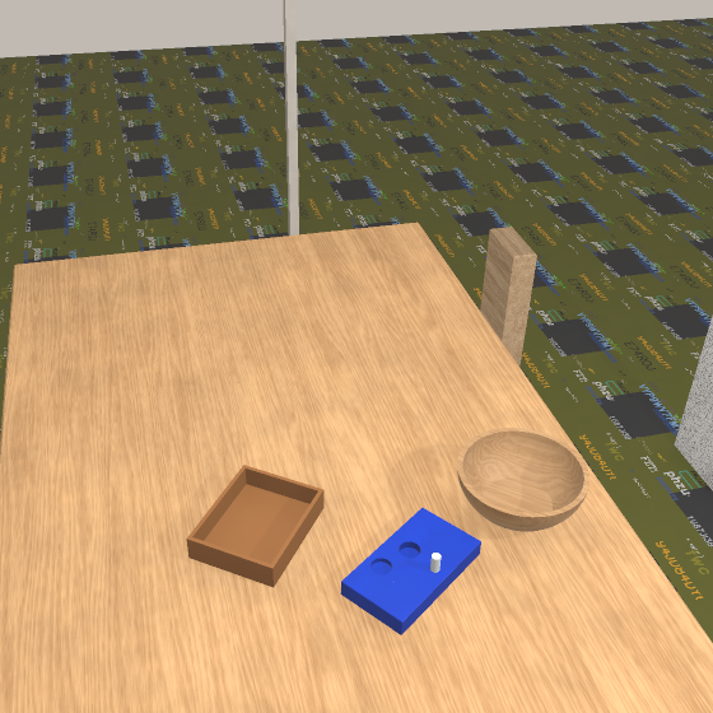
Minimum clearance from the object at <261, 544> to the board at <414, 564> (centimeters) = 5
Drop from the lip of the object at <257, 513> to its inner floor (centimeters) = 2
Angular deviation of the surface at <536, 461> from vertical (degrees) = 34
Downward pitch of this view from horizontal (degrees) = 35
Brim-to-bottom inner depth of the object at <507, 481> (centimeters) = 4
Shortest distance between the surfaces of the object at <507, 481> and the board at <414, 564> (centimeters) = 2
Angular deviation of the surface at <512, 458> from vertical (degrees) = 36
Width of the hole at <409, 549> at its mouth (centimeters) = 2
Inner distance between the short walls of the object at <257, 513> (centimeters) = 9
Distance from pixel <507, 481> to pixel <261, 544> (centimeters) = 23
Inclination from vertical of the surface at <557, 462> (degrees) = 26
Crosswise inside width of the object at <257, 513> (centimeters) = 7
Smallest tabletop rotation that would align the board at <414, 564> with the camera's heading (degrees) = 39
